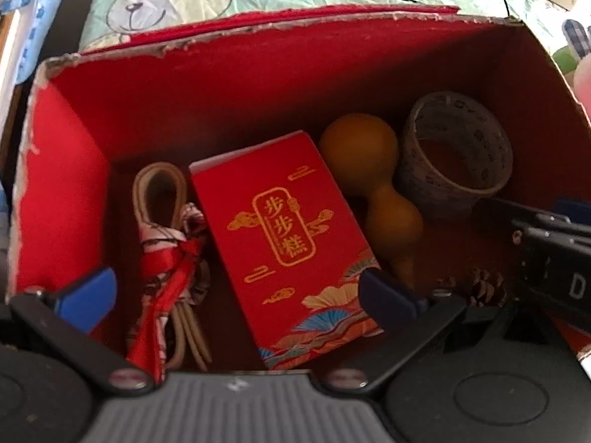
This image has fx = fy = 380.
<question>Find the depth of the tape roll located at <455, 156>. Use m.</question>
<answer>About 0.264 m from the camera.</answer>
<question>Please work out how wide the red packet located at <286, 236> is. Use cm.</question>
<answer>Around 8.0 cm, I'd say.</answer>
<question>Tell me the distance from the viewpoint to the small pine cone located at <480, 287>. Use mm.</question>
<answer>Depth: 184 mm.</answer>
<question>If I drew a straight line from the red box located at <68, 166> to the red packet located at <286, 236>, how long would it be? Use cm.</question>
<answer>Around 12.9 cm.</answer>
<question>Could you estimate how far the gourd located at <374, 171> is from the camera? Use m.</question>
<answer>About 0.229 m from the camera.</answer>
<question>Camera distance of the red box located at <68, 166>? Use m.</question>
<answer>That's 0.192 m.</answer>
